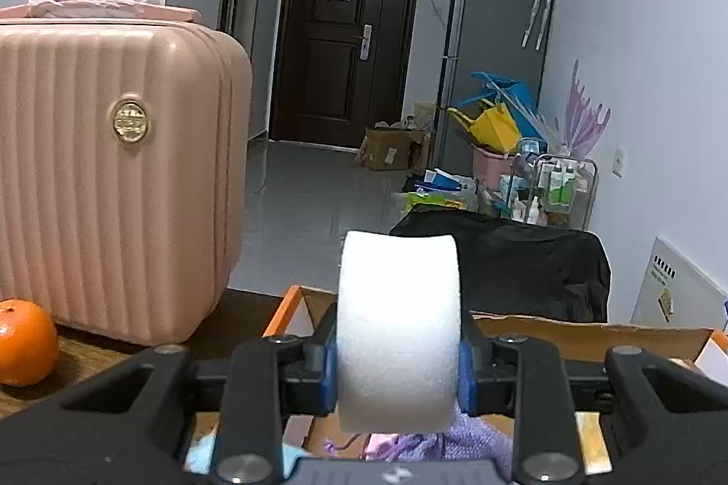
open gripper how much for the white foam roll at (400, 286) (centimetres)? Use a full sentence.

From the image, the width of the white foam roll at (400, 286) is estimated at 2.9 cm.

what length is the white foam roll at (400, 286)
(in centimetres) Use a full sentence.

A ruler laid along the white foam roll at (400, 286) would read about 5.1 cm.

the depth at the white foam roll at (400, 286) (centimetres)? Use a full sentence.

In this image, the depth of the white foam roll at (400, 286) is roughly 12.4 cm.

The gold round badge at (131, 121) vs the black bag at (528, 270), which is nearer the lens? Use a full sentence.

Of the two, the gold round badge at (131, 121) and the black bag at (528, 270), the one nearest the camera is the gold round badge.

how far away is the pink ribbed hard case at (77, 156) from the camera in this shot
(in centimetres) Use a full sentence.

The z-distance from the camera to the pink ribbed hard case at (77, 156) is 30.1 cm.

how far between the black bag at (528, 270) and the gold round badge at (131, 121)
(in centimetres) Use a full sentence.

From the black bag at (528, 270) to the gold round badge at (131, 121) it is 96.9 cm.

